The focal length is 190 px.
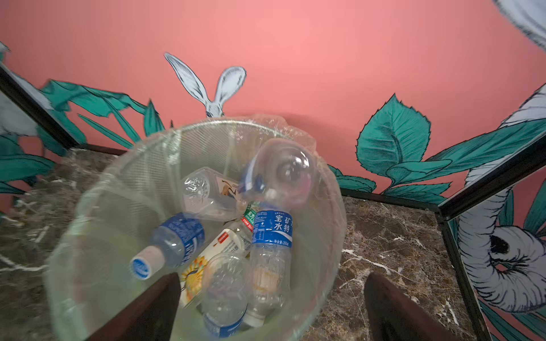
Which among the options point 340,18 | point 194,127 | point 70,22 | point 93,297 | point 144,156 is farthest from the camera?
point 70,22

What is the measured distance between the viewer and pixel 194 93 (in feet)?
1.439

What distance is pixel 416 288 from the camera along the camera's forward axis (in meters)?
0.417

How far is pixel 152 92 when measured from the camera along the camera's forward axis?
453 millimetres

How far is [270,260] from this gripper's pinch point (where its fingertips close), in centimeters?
18.4

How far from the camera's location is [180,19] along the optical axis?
0.333 metres

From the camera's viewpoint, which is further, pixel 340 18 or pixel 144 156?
pixel 340 18

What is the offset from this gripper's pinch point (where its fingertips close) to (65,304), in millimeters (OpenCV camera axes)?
(-157, 42, 52)

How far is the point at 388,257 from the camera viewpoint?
0.451 metres

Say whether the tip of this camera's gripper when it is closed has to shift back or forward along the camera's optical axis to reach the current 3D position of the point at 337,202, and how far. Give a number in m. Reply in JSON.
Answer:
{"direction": "forward", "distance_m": 0.107}

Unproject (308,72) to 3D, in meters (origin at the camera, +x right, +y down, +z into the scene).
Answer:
(0.071, -0.183, 0.362)

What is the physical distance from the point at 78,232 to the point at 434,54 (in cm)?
51.4

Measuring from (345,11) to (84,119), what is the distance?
713 millimetres

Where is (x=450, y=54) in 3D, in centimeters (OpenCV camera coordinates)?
(28.3, -18.0, 30.0)

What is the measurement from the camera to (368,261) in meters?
0.445

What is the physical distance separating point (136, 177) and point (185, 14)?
0.276m

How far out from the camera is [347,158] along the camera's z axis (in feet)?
1.633

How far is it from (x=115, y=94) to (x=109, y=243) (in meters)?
0.431

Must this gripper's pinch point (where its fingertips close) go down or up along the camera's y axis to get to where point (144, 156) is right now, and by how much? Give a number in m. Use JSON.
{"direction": "up", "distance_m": 0.073}

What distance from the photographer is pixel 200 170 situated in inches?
11.98

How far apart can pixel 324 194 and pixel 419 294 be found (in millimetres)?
392

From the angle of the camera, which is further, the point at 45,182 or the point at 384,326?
the point at 45,182

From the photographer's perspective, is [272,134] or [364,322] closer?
[272,134]

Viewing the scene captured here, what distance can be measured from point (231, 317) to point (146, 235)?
6.04 inches

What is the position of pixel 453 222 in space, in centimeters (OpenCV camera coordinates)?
(52.2, 12.2, 54.5)

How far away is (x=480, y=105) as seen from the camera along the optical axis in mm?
345

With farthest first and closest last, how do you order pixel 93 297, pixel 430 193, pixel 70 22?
pixel 430 193, pixel 70 22, pixel 93 297
